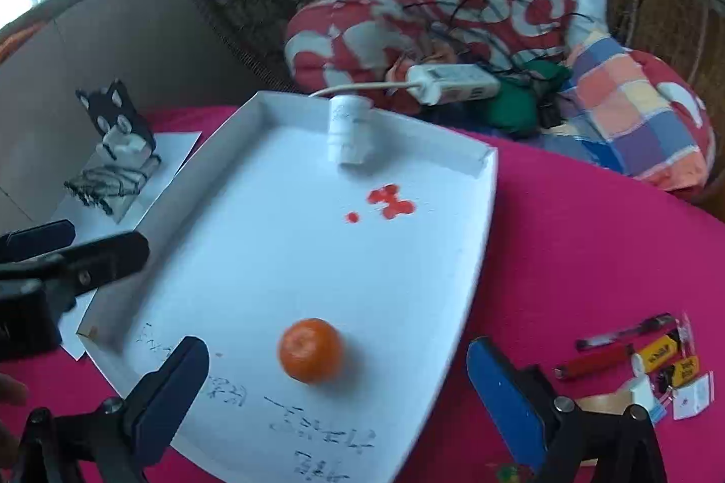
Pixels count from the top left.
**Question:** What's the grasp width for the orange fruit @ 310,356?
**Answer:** 0.042 m

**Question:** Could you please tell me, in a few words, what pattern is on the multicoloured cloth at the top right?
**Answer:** A checked pattern

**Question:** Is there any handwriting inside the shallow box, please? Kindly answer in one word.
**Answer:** Yes

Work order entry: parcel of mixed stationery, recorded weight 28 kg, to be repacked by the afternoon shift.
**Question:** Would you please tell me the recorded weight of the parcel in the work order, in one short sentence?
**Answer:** The recorded weight of the parcel is 28 kg.

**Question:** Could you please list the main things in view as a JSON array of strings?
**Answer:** ["shallow white box", "round orange fruit", "small white bottle", "small red discs", "white power strip", "pink table covering", "pens", "checked cloth", "red and white patterned fabric", "black cat-shaped item", "black gripper parts"]

